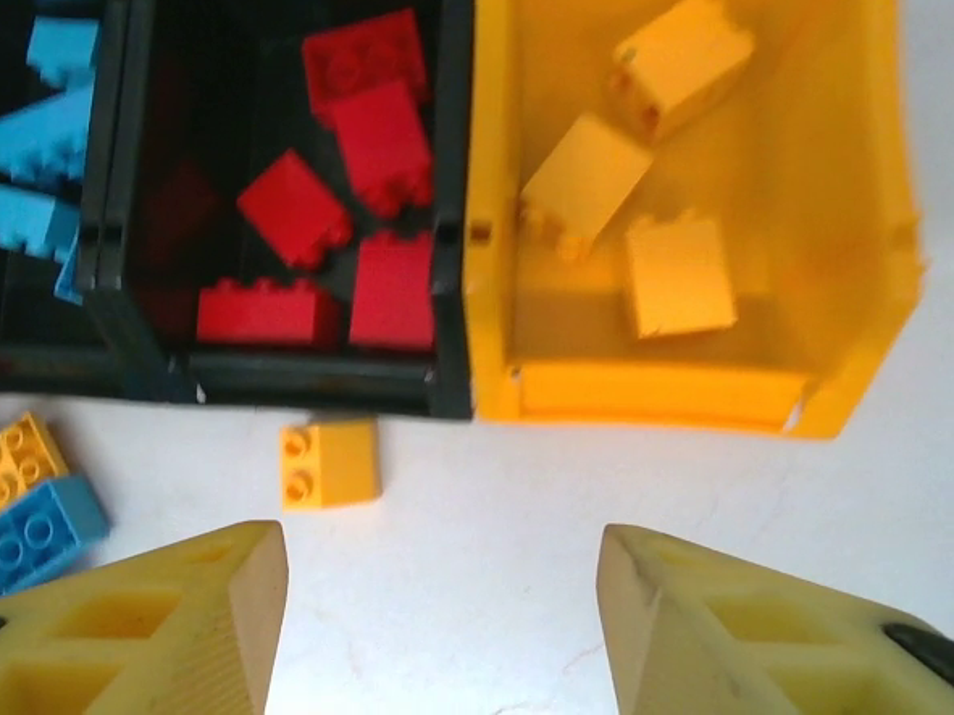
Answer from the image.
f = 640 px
- Would a gripper starting at the left edge of the image have more or less risk of hitting the black bin at pixel <212, 86> than one at the right edge?
- more
- If the image were mistakenly rotated a full 360 degrees, which side of centre would the black bin at pixel <212, 86> land on, right or left?
- left
